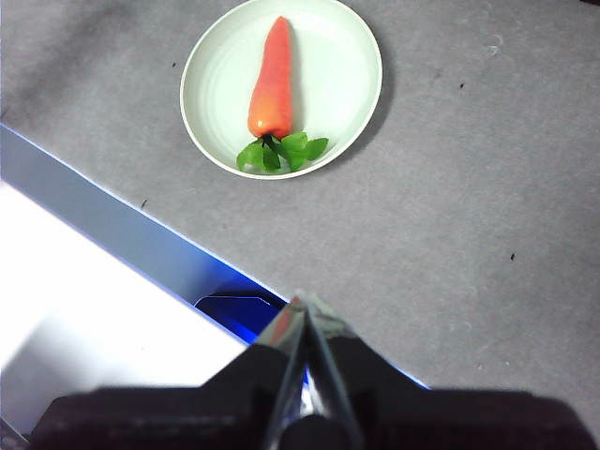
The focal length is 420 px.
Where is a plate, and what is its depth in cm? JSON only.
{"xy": [336, 56], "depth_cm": 42.6}
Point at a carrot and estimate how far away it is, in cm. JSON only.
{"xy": [269, 114], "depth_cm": 38.3}
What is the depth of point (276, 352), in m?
0.093
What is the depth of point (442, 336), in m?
0.346
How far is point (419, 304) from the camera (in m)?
0.355
